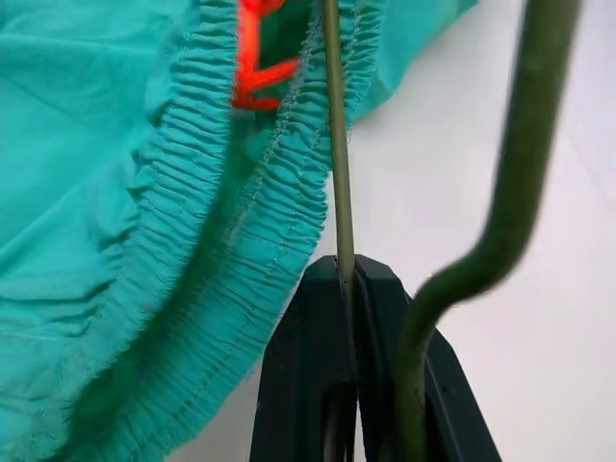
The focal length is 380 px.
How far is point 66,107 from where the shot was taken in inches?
5.33

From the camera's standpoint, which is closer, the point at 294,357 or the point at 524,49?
the point at 524,49

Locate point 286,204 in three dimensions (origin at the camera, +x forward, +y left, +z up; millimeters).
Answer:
(96, 4, 7)

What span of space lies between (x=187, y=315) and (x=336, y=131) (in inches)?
2.23

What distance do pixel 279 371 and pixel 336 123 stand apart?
0.181 ft

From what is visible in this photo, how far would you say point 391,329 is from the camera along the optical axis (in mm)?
67

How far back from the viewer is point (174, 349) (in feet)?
0.296

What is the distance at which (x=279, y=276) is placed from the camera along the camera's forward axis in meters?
0.093

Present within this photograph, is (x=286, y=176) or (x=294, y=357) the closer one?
(x=294, y=357)

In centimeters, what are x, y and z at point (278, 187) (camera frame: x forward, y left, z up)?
(9.6, 0.6, 1.1)

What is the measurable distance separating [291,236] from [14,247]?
0.077m

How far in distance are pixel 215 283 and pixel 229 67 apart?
0.164 ft

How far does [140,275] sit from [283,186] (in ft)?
0.129

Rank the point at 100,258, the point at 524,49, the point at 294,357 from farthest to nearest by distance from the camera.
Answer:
the point at 100,258
the point at 294,357
the point at 524,49

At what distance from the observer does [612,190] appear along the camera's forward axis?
0.296 meters

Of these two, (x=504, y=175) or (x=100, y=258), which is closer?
(x=504, y=175)

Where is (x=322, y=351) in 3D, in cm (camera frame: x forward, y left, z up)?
(6.2, -0.3, -2.0)

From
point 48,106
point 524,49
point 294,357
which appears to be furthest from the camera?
point 48,106

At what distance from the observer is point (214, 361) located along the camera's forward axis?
9.0cm

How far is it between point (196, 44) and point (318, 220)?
0.049 metres

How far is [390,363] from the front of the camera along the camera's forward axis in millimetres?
63

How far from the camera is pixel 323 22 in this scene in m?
0.086

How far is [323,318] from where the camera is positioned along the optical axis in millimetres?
67
